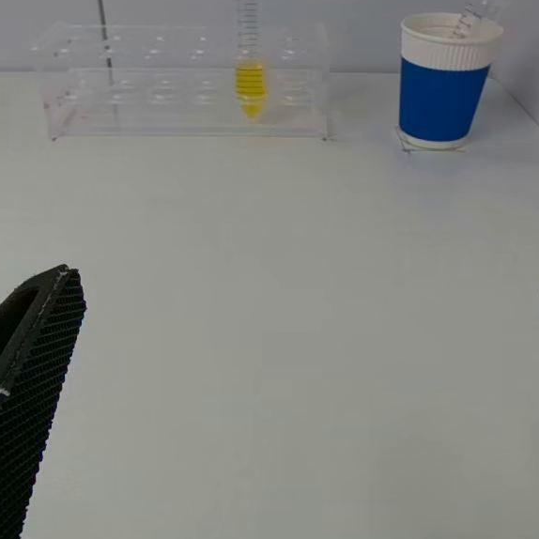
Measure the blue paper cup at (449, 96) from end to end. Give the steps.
True size ≈ 10.9 cm
Endpoints: (448, 148), (453, 13)
Size in pixels = √((453 − 448)² + (148 − 13)²) = 135 px
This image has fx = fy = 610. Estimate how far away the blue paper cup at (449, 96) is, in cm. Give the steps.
Depth = focal length × true size / size in pixels = 610 × 10.9 / 135 = 49.3 cm
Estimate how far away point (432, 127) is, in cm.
49.2
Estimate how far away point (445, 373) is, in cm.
30.3
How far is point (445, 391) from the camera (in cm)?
29.4
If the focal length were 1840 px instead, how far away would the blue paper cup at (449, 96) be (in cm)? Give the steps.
Depth = focal length × true size / size in pixels = 1840 × 10.9 / 135 = 148.6 cm
